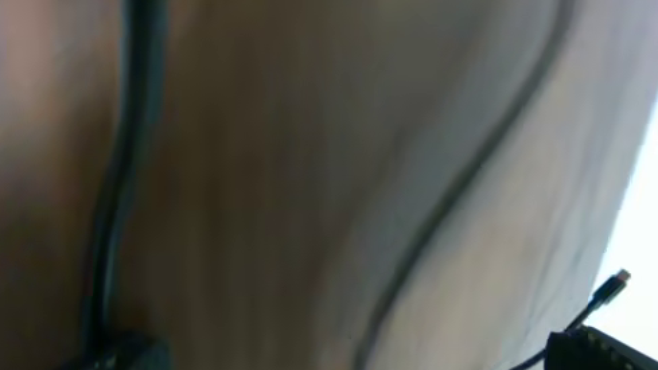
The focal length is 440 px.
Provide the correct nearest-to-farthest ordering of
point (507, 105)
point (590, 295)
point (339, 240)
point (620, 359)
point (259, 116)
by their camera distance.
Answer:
point (620, 359), point (259, 116), point (339, 240), point (507, 105), point (590, 295)

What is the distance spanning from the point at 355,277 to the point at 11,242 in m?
0.093

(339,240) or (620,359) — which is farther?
(339,240)

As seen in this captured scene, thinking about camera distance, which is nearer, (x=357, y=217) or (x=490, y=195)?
(x=357, y=217)

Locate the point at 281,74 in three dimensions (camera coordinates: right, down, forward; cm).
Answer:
(-1.0, -2.5, 9.9)

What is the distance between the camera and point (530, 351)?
0.303 meters

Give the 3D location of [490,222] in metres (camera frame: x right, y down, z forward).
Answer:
(0.071, 0.017, 0.188)

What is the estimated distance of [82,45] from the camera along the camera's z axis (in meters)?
0.074

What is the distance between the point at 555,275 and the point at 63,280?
274 mm

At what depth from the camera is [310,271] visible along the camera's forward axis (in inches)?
5.04

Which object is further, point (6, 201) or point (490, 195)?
point (490, 195)

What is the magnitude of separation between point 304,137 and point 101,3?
0.050 m

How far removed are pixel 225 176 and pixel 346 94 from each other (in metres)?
0.037

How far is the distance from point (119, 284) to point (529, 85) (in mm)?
155

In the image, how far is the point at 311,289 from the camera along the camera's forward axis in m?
0.131

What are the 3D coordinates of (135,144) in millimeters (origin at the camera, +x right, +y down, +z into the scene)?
(-37, -8, 85)

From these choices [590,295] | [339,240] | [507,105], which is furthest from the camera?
[590,295]

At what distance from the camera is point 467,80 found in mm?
141

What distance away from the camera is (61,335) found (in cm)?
8.9

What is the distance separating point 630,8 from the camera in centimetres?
19.9

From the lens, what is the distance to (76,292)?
88 mm

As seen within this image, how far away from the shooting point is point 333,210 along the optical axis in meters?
0.124

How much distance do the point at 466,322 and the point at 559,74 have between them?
0.123m
